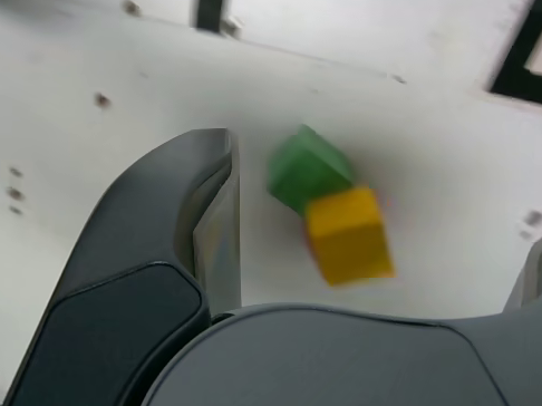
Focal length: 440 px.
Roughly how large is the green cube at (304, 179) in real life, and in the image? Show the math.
True size ≈ 5.1 cm
Edge pixels: (285, 204), (332, 145)
Size in pixels = √((332 - 285)² + (204 - 145)²) = 75 px
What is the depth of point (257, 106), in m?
0.290
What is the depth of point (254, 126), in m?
0.297
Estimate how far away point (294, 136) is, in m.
0.292
